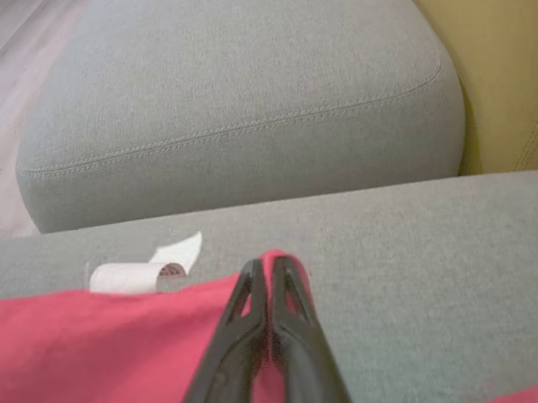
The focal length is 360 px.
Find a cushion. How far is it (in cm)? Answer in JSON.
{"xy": [252, 84], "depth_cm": 38.1}
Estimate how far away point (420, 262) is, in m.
0.208
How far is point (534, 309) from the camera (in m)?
0.178
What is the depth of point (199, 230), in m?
0.267
